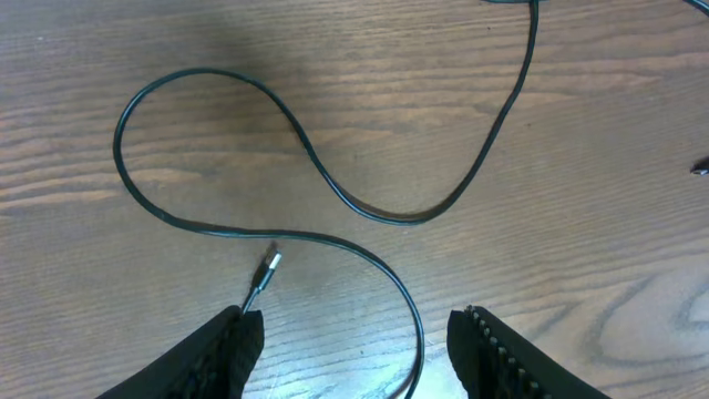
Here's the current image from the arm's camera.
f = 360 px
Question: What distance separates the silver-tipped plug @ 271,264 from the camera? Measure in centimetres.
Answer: 27.5 centimetres.

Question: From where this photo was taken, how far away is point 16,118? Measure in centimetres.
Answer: 27.0 centimetres.

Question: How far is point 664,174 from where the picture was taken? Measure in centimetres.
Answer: 34.7 centimetres.

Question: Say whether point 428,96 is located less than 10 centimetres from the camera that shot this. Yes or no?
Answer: No.

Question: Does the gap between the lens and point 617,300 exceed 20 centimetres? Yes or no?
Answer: Yes.

